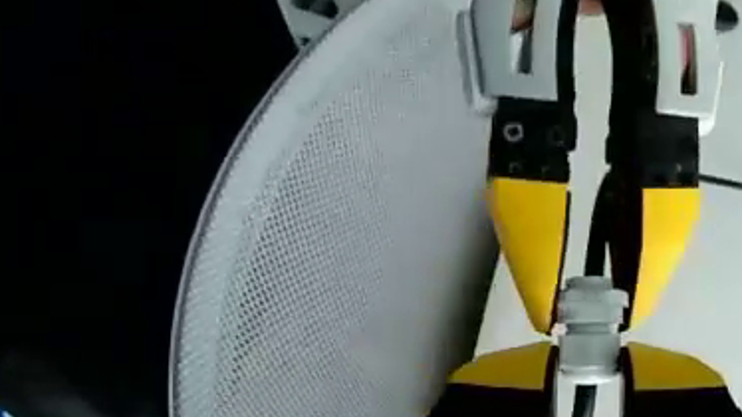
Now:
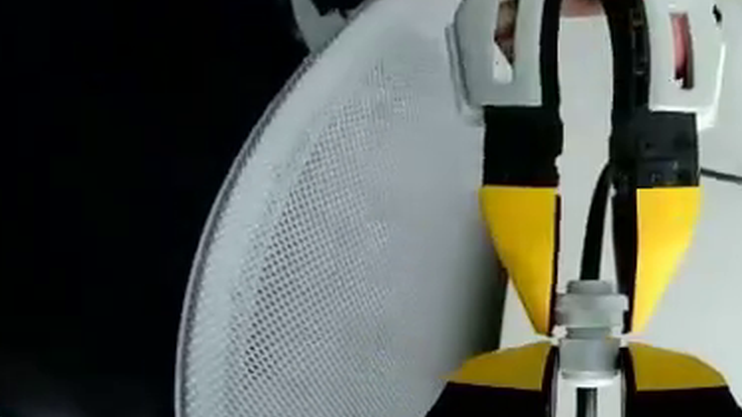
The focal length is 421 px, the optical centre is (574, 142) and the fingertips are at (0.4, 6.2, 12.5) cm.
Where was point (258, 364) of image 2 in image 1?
[248, 349]
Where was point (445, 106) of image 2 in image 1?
[454, 92]
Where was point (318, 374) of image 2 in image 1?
[308, 359]
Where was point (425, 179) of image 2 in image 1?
[427, 163]
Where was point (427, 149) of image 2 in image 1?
[432, 134]
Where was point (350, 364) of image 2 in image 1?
[338, 344]
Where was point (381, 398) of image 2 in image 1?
[368, 384]
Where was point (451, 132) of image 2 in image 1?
[457, 118]
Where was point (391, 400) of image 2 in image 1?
[378, 385]
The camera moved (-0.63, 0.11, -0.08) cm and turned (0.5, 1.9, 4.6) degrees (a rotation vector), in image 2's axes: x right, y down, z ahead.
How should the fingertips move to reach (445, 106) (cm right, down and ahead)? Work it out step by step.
In image 1: (454, 92)
Lens distortion: too large to triangulate
Estimated depth: about 29.6 cm
Right of the camera: about -9.4 cm
Down from the camera: about -2.7 cm
Offset = (right, down, depth) - fingertips = (-9.4, -2.7, 29.6) - (0.4, 6.2, 12.5) = (-9.8, -8.9, 17.1) cm
Is that point where the fingertips would close? no
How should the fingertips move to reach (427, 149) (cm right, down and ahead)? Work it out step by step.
In image 1: (432, 134)
Lens distortion: too large to triangulate
Estimated depth: about 28.1 cm
Right of the camera: about -10.2 cm
Down from the camera: about 0.5 cm
Offset = (right, down, depth) - fingertips = (-10.2, 0.5, 28.1) - (0.4, 6.2, 12.5) = (-10.6, -5.7, 15.6) cm
Is that point where the fingertips would close? no
